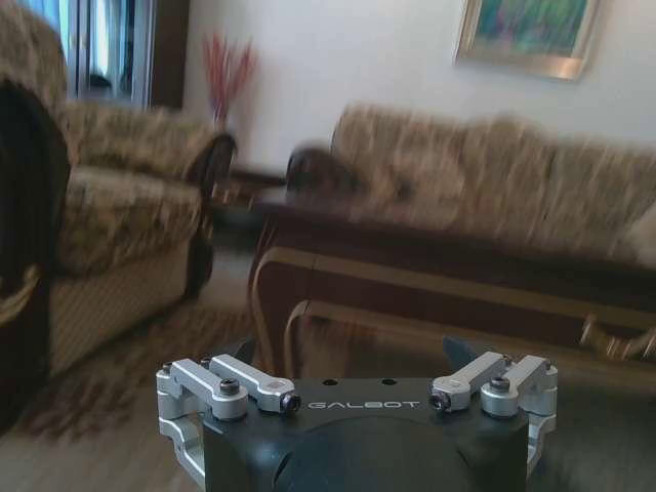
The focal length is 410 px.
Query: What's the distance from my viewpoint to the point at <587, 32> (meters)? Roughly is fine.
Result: 2.32 meters.
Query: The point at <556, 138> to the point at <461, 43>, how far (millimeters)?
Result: 800 millimeters.
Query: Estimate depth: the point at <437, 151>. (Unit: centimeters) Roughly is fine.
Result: 221 centimeters.
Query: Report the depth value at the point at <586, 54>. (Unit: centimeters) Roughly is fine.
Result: 234 centimeters.
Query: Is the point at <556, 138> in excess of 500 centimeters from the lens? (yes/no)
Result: No.
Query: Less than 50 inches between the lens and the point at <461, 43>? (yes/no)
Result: No.
